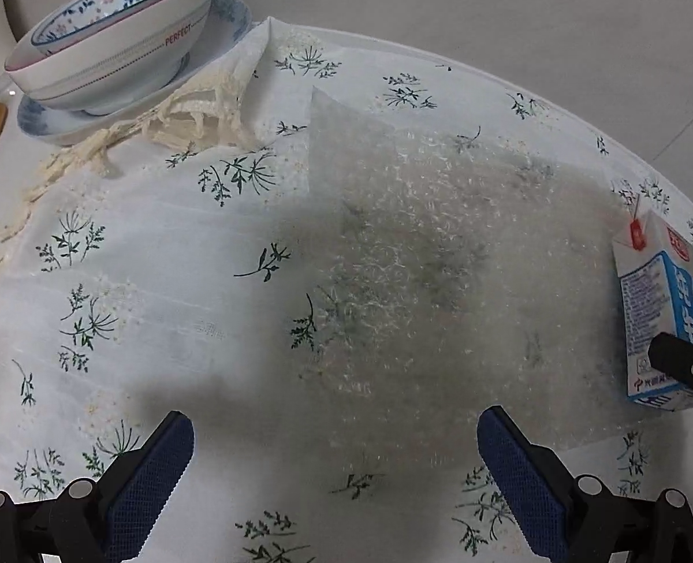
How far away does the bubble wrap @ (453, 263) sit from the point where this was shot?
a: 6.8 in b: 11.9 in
a: 6.8 in
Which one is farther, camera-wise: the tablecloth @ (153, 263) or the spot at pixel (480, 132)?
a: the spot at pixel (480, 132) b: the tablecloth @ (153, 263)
a: the spot at pixel (480, 132)
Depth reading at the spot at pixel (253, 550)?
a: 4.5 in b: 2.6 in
a: 4.5 in
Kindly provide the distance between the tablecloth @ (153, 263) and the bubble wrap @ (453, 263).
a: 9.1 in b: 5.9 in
b: 5.9 in
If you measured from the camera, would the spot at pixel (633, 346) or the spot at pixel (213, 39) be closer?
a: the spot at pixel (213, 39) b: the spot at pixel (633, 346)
b: the spot at pixel (633, 346)
